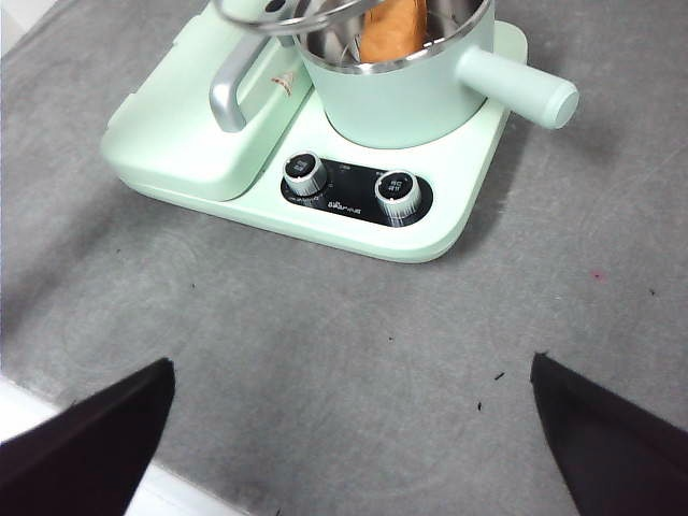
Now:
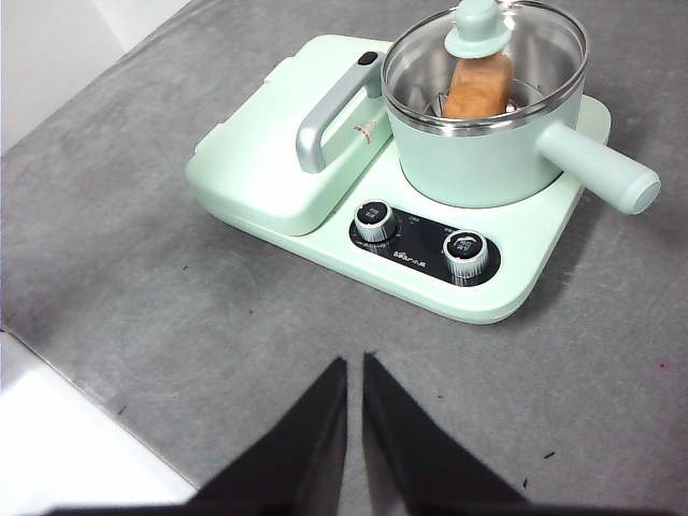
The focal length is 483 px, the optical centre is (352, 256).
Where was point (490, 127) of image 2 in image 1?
[407, 59]
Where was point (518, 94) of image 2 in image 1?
[433, 26]
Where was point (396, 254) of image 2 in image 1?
[330, 204]
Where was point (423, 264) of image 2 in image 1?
[358, 211]
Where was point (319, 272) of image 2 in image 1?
[259, 235]
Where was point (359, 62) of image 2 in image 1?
[267, 10]
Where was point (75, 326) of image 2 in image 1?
[11, 327]
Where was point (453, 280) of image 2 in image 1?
[389, 222]
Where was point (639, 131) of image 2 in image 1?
[557, 53]
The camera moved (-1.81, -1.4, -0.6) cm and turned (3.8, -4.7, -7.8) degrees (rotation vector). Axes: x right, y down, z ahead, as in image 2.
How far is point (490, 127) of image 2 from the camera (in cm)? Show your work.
Same point in image 1: (407, 59)
Lens distortion: small
With the camera's turn undone = (407, 59) rotated by (-3.8, 4.7, 7.8) degrees = (470, 105)
Parallax in y = 105 - 127 = -22 px
Pixels from centre = 105 - 256 = -151 px
Depth = (focal length · move down - pixels from centre · move ahead) / parallax = (483 · (-1.4) - (-151) · (-0.6)) / (-22) = (-676.2 - 90.6) / (-22) = -766.8 / (-22) = 34.9 cm
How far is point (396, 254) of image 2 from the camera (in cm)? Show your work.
Same point in image 1: (330, 204)
Lens distortion: small
With the camera's turn undone = (330, 204) rotated by (-3.8, 4.7, 7.8) degrees = (375, 236)
Parallax in x = 375 - 396 = -21 px
Pixels from centre = 375 - 352 = 23 px
Depth = (focal length · move right - pixels from centre · move ahead) / parallax = (483 · (-1.81) - 23 · (-0.6)) / (-21) = (-874.23 - (-13.8)) / (-21) = -860.43 / (-21) = 41.0 cm
